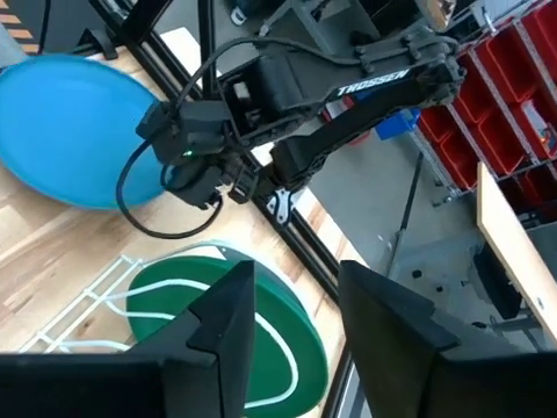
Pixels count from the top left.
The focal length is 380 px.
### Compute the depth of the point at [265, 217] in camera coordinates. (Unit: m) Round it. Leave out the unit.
0.8

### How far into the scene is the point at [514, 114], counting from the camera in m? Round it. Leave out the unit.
3.3

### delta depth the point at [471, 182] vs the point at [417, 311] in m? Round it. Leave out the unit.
3.6

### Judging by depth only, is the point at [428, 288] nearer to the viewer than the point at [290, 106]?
Nope.

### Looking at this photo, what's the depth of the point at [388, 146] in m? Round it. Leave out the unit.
3.6

